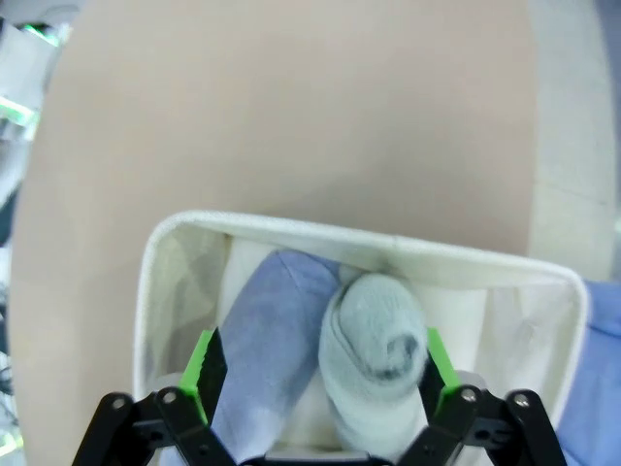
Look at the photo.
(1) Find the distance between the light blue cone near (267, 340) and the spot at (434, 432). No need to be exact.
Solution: about 6 in
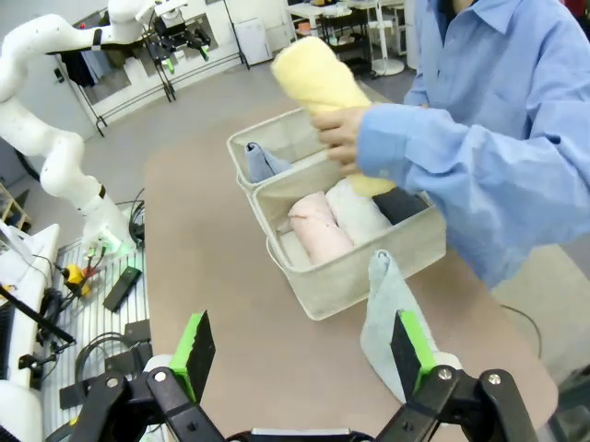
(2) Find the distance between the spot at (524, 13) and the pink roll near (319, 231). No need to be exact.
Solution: about 19 in
